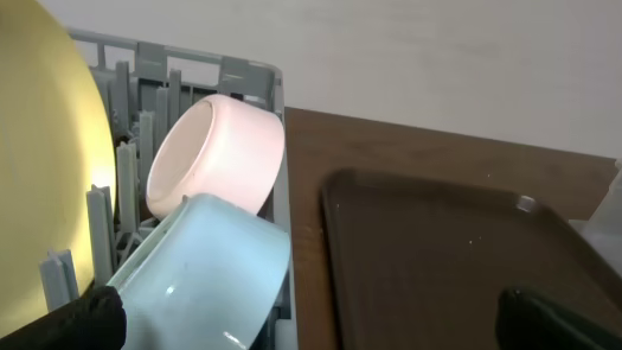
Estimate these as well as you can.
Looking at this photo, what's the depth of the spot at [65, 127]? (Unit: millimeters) About 274 millimeters from the camera.
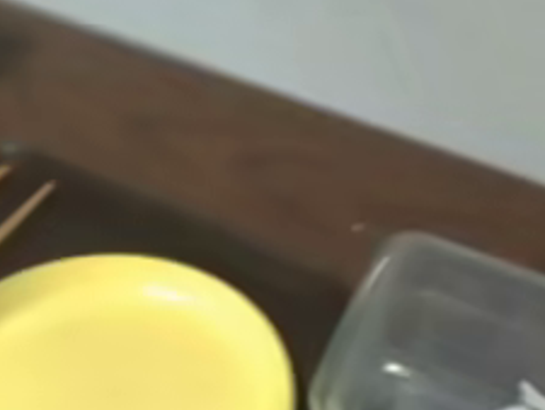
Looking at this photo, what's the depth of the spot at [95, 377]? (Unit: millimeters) About 429 millimeters from the camera.
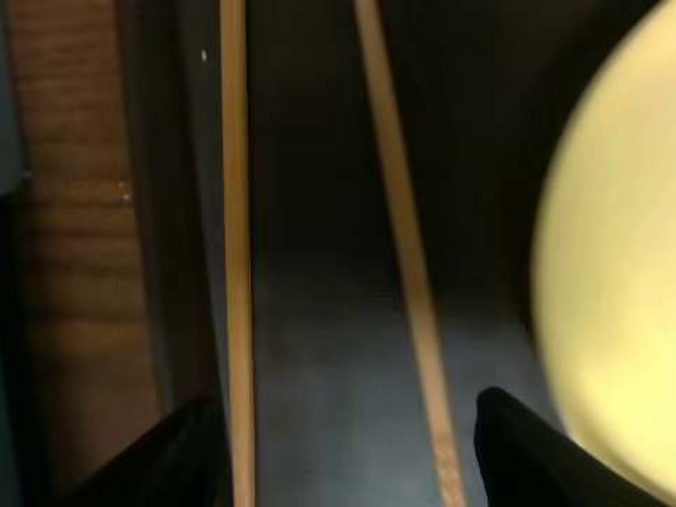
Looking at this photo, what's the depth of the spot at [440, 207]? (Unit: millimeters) About 145 millimeters from the camera.
